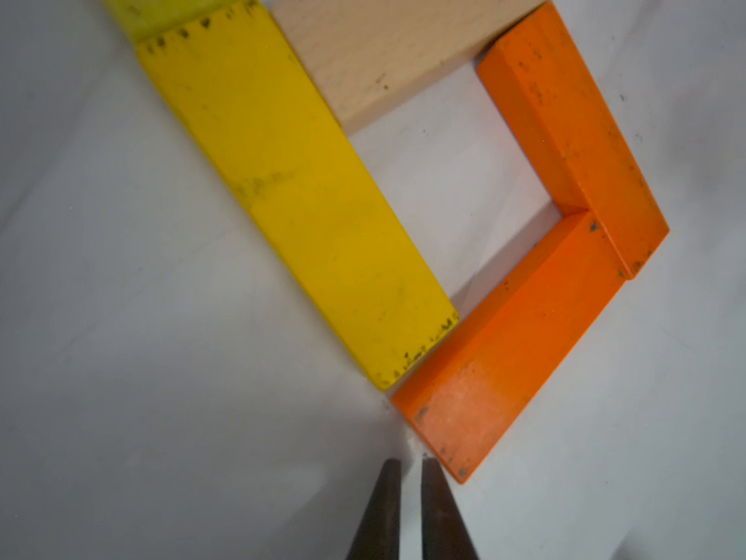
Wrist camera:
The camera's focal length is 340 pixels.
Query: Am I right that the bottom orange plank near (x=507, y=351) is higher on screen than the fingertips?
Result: Yes.
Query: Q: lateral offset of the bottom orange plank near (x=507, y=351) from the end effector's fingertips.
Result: From here, 2.8 cm right.
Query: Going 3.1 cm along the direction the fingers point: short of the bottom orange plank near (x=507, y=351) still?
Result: no
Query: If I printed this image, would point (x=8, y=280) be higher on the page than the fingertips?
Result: Yes.
